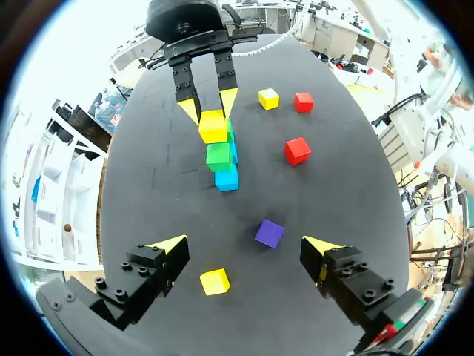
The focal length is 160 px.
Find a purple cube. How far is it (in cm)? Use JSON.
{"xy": [268, 233], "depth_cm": 19.0}
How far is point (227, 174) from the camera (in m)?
0.221
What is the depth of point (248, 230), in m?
0.222
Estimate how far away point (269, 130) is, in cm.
27.6
